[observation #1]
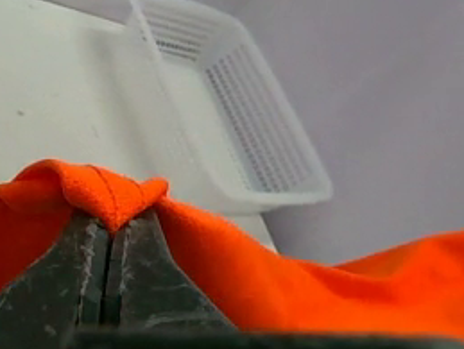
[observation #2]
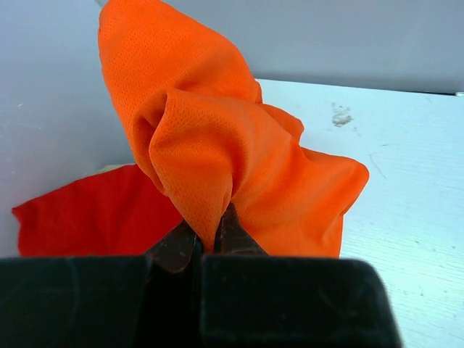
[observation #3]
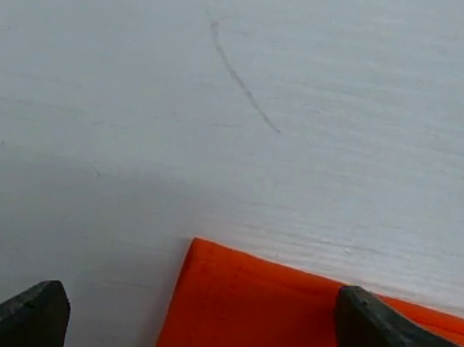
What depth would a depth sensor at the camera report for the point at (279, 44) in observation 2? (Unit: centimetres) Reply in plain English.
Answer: Estimated at 38.0 centimetres.
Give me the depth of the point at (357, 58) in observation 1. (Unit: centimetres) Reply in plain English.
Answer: I'd estimate 104.8 centimetres.
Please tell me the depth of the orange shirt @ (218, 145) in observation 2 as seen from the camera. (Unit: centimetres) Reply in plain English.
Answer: Roughly 11.8 centimetres.
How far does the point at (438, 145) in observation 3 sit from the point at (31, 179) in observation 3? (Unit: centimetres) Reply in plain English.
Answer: Around 12.6 centimetres, point to point.
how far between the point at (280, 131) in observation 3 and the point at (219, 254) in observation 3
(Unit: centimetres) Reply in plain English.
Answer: Looks like 4.2 centimetres.
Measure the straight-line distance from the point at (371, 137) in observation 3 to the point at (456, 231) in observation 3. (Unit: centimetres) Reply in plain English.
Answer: About 3.9 centimetres, straight-line.
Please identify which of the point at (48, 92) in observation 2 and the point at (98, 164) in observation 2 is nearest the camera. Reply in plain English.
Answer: The point at (48, 92) in observation 2, I think.
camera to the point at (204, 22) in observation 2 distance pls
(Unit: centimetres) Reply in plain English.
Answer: The depth is 37.5 centimetres.
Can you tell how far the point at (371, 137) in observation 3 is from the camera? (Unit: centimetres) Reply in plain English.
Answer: Around 17.4 centimetres.
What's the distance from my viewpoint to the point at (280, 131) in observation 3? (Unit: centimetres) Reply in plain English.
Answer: Roughly 17.1 centimetres.
